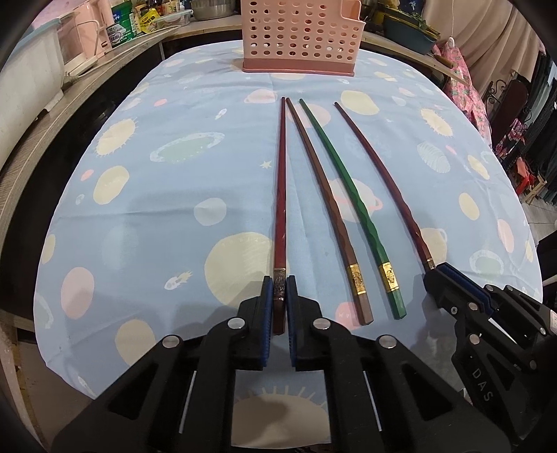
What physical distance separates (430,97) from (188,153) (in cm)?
43.7

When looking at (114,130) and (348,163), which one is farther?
(114,130)

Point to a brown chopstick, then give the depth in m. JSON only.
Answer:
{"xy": [334, 210], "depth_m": 0.151}

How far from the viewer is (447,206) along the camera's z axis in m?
0.162

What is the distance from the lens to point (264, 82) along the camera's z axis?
0.244m

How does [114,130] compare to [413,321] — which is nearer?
[413,321]

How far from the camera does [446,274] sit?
10.9 cm

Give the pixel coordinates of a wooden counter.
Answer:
(87,80)

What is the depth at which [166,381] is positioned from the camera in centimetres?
4.2

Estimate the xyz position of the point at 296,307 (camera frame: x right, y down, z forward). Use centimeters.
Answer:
(0.7, 3.5, 8.8)

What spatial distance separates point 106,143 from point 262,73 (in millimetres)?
243

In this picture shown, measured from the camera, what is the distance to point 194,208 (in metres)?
0.151

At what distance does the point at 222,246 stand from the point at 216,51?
1.458 ft

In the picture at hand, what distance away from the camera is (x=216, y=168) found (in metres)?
0.169

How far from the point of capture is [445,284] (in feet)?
0.351

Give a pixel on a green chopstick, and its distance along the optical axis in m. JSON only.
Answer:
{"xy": [352, 198], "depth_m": 0.159}

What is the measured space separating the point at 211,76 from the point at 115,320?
0.331 m

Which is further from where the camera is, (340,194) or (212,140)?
(212,140)

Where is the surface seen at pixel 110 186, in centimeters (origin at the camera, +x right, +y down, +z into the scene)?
(-16.5, -3.8, 15.9)

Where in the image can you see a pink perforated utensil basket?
[301,36]

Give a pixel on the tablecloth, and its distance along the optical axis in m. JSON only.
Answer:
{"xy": [167, 208], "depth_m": 0.150}

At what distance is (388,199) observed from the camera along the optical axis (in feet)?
0.530
